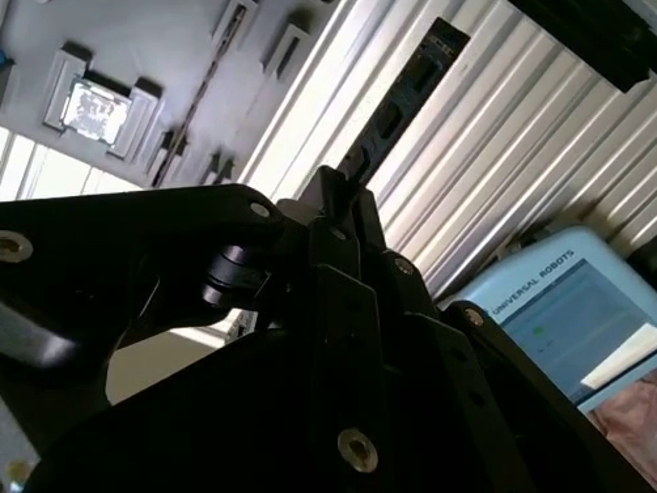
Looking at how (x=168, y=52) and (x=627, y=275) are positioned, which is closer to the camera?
(x=168, y=52)

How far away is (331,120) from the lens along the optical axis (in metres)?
0.36

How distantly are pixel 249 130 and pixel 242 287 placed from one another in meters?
0.27

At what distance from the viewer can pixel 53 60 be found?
0.31 m

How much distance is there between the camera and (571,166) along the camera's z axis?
15.94 inches

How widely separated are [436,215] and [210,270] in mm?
335

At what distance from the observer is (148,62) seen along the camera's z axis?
321 mm

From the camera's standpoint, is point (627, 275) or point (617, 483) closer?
point (617, 483)

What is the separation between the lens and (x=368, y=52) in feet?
1.11

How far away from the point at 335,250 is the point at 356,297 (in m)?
0.02

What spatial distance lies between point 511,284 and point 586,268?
0.06 meters

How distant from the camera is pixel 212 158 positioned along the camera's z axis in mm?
362

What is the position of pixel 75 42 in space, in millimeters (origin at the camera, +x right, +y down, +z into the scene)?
(-157, -127, 309)

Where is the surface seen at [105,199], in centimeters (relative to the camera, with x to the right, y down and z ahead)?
(-3.9, -0.8, 8.8)

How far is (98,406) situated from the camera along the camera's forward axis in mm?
70

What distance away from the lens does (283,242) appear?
0.358 feet

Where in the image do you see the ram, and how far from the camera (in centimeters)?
[407, 98], 13.3 centimeters

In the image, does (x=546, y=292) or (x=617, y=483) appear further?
(x=546, y=292)
